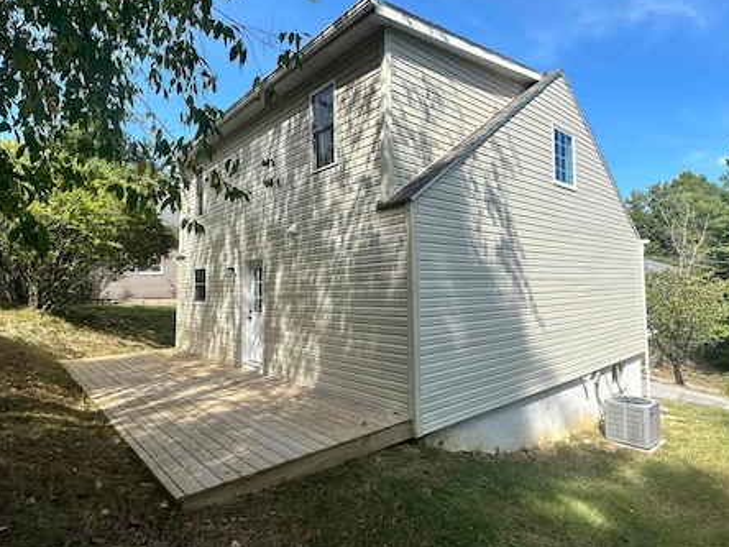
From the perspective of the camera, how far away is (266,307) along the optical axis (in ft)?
28.7

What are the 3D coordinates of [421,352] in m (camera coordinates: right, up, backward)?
(0.73, -0.97, -5.73)

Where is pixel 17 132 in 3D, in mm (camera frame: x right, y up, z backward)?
(-2343, 967, -3393)

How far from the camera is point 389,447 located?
18.2 ft

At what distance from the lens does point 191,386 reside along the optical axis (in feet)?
26.0

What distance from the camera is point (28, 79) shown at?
276 cm

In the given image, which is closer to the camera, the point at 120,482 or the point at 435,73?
the point at 120,482

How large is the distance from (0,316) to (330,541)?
39.1 feet

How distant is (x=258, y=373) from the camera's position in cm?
883

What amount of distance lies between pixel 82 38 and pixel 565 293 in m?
8.07

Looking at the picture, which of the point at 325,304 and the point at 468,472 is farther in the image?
the point at 325,304

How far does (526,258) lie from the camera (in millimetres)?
7492

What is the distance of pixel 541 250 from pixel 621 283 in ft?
14.2

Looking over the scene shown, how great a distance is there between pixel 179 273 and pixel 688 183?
5006cm

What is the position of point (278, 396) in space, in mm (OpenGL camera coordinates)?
(-1238, -1822, -7070)

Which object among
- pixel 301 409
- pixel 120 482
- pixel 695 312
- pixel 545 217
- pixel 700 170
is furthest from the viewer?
pixel 700 170

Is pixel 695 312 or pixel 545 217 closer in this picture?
pixel 545 217

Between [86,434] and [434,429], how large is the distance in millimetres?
3910

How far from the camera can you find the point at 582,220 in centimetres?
915

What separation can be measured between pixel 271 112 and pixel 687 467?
31.2ft

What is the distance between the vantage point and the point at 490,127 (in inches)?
273

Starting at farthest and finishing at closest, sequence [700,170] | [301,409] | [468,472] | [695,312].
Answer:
[700,170]
[695,312]
[301,409]
[468,472]

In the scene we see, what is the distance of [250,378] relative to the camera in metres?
8.47
